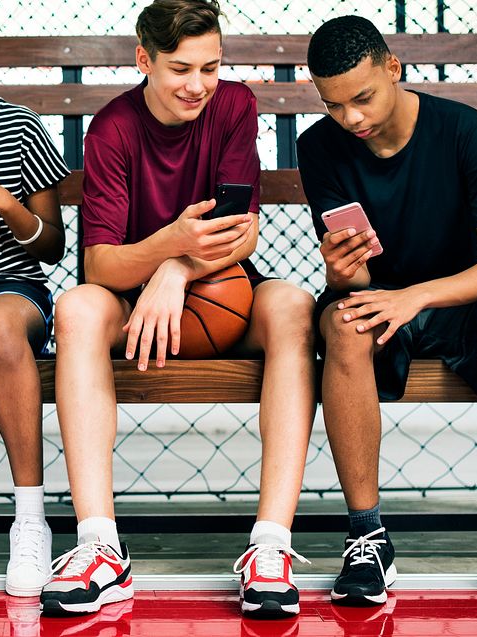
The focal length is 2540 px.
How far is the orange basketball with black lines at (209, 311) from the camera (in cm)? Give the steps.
Opposite edges: (214, 272), (214, 357)
Actual size ≈ 15.3 cm
Size in pixels = 357 − 272 = 85 px
Depth = focal length × actual size ÷ size in pixels = 2540 × 15.3 ÷ 85 = 457.2 cm
